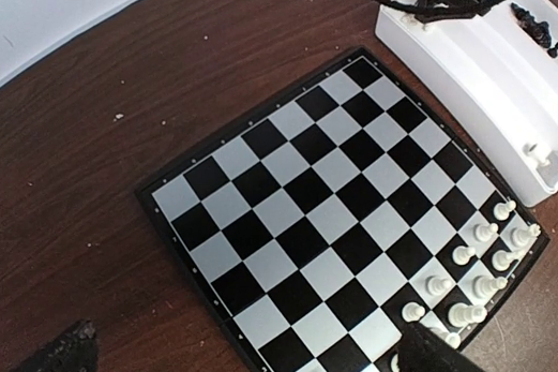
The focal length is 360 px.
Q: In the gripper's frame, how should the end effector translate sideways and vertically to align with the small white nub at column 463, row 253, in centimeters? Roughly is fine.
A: 18 right, 9 down
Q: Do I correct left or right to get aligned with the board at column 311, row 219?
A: right
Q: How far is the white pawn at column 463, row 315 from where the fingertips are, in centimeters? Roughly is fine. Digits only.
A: 24
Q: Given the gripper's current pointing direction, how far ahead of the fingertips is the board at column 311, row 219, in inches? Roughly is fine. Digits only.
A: 7
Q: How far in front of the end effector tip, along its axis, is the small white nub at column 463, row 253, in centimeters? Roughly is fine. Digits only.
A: 14
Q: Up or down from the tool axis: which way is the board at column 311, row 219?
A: down
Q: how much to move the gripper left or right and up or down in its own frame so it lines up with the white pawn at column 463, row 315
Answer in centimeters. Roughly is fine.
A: 17 right, 12 down
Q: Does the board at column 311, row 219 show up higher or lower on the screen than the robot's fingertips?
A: higher
